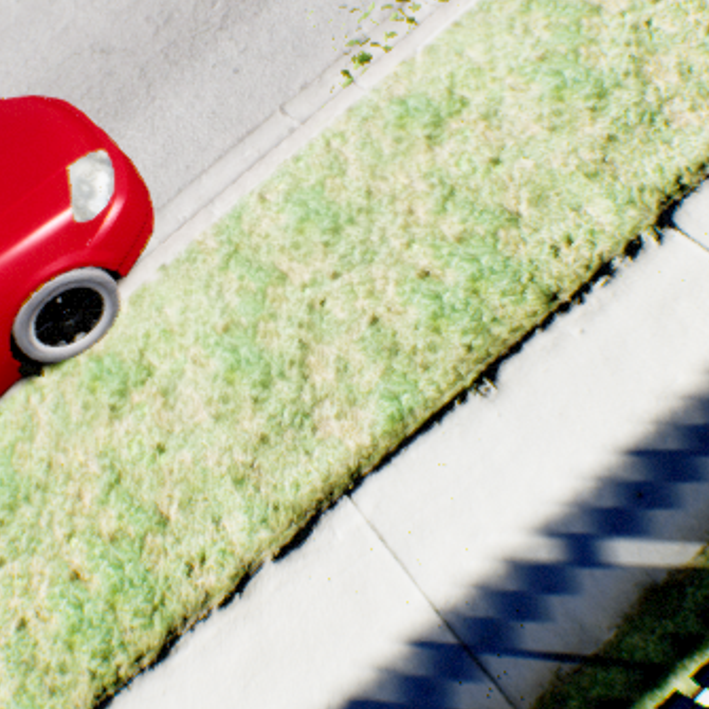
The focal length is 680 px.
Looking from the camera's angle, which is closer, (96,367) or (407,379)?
(407,379)

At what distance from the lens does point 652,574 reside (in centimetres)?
342

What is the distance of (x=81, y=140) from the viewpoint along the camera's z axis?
401cm

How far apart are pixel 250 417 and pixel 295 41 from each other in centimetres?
299

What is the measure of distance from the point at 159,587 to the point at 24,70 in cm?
473

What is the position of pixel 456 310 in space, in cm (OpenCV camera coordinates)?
(55, -28, 396)

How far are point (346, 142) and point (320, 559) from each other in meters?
2.59

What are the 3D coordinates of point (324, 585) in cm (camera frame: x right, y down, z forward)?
(-18, 113, 368)

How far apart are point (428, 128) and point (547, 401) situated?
1.87 m

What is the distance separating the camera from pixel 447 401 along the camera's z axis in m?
3.83

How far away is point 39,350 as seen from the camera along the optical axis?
4.09 metres

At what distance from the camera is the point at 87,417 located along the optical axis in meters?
4.26

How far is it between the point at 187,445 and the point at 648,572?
239cm

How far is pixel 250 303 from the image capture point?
4.25m

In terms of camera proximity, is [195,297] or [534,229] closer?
[534,229]

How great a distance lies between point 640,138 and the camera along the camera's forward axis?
4.03m

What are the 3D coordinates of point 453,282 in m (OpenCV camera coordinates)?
(0.55, -0.44, 4.01)

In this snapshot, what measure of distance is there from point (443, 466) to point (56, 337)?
97.3 inches

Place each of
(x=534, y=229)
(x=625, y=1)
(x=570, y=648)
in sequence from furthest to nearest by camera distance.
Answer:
(x=625, y=1) > (x=534, y=229) > (x=570, y=648)

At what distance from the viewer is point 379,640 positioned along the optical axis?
11.7 ft

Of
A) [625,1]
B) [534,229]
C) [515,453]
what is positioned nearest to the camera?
[515,453]

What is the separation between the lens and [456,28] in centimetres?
456
